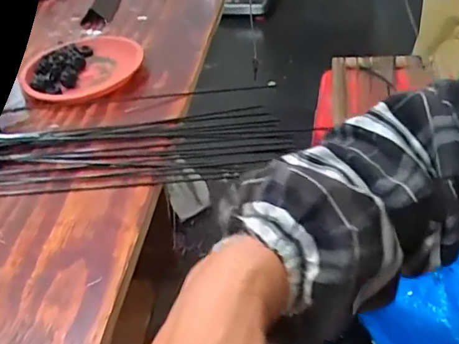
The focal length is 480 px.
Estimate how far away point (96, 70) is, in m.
0.60
